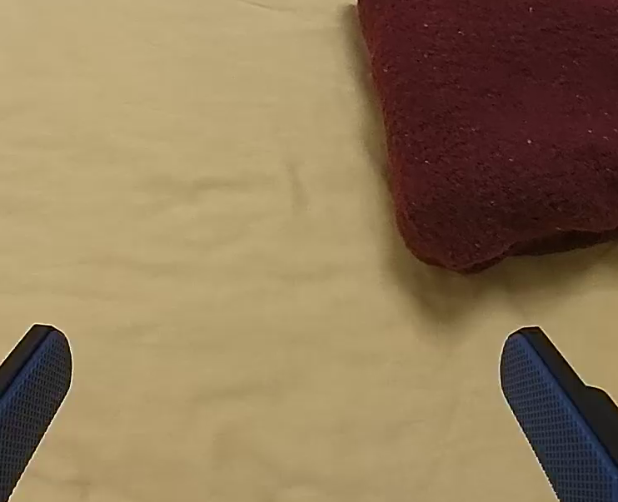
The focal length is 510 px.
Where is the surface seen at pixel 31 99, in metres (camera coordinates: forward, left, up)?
(0.354, 0.222, 0.116)

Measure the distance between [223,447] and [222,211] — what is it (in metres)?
0.141

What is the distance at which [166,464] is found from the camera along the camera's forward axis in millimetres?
262

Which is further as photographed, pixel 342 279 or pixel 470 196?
pixel 342 279

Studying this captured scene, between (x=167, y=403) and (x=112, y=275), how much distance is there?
86 mm

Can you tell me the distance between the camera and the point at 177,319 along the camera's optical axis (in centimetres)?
29.0

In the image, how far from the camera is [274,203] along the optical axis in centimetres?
31.3

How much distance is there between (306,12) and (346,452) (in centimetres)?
31.4

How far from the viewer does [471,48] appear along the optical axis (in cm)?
25.4

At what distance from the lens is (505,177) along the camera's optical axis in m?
0.233

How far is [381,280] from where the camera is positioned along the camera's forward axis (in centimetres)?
29.4

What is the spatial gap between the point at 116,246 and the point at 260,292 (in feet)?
0.317

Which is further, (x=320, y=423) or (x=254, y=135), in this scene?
(x=254, y=135)

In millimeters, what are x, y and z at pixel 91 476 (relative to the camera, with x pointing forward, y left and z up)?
(258, 122, -135)

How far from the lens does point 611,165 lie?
9.19 inches

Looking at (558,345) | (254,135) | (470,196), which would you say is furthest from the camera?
(254,135)

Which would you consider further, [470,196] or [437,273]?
[437,273]

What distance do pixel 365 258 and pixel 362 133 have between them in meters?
0.086

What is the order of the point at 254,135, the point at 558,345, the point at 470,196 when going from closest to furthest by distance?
the point at 470,196 < the point at 558,345 < the point at 254,135

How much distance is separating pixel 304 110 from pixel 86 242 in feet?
0.554

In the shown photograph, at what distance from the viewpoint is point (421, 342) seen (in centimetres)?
28.1

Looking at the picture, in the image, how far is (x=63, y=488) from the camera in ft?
0.836

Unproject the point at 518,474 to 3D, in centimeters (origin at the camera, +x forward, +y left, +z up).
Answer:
(25.2, -11.7, -12.8)
